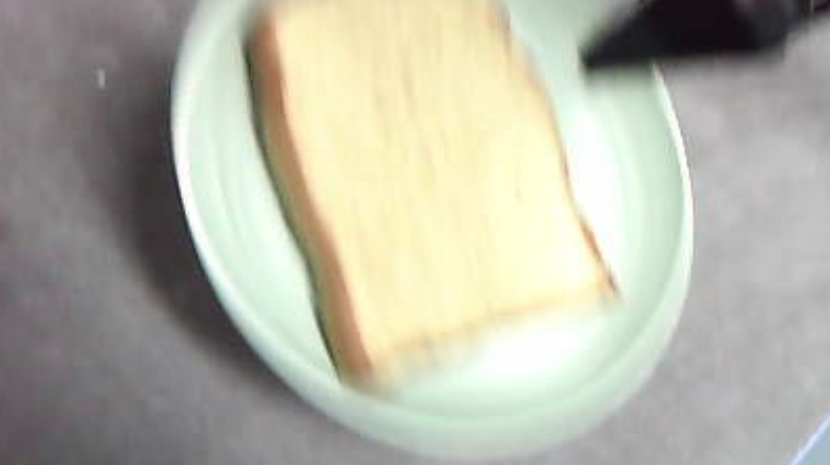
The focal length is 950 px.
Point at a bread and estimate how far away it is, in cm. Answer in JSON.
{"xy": [407, 118], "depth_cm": 39.0}
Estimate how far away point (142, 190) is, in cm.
39.1
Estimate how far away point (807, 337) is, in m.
0.509
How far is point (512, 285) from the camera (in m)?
0.397
